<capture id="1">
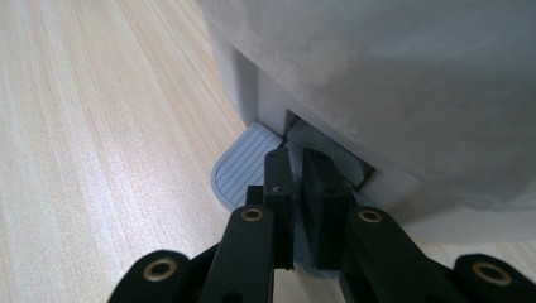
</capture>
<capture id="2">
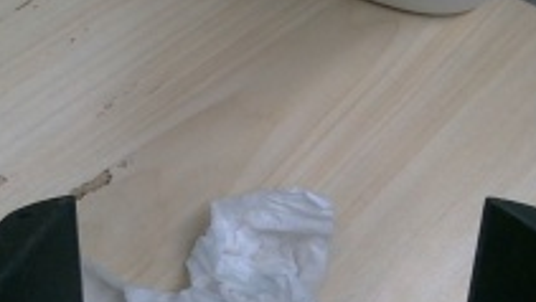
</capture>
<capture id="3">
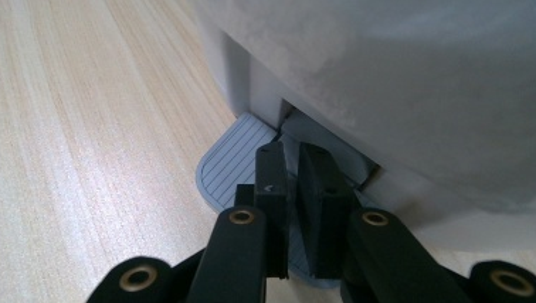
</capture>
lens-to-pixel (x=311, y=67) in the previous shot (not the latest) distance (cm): 24
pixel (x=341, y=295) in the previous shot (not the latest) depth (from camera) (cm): 20
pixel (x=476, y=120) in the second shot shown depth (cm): 25
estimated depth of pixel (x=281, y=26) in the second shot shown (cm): 25
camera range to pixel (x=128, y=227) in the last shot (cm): 11
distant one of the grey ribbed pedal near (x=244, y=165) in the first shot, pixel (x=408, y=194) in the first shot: grey ribbed pedal near (x=244, y=165) in the first shot
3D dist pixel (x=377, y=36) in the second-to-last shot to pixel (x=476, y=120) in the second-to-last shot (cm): 6
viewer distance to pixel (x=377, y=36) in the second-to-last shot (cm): 26
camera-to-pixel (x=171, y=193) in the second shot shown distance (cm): 20
